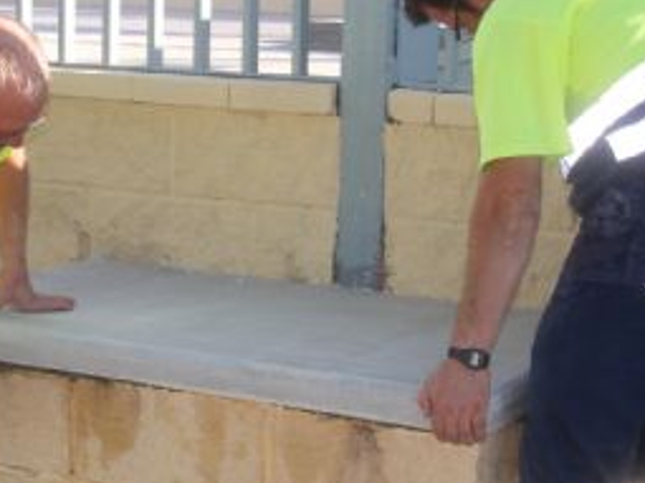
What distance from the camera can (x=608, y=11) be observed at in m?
3.30

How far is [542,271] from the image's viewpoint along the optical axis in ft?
14.2

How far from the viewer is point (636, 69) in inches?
129

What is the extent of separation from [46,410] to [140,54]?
1.29m

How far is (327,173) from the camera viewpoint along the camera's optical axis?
180 inches

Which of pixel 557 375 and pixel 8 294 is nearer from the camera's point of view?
pixel 557 375

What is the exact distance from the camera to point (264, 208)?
4.66 metres

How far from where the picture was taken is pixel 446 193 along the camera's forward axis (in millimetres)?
4420

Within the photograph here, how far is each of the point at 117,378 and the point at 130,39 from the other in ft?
4.44

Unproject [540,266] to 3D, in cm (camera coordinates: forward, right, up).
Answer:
(434, 55, -6)

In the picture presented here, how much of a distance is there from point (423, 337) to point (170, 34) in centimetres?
131

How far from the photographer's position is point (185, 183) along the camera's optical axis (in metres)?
4.76

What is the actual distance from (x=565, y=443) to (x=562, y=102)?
67 centimetres

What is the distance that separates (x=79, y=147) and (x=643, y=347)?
83.1 inches

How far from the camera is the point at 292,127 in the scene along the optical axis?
15.0ft

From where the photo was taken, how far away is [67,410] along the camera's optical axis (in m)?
4.01

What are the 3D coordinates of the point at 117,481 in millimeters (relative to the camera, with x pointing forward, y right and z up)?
(3986, -481, -565)

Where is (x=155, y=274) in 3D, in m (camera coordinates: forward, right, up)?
(4.75, -0.47, -0.09)

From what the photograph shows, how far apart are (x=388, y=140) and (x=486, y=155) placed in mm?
1217
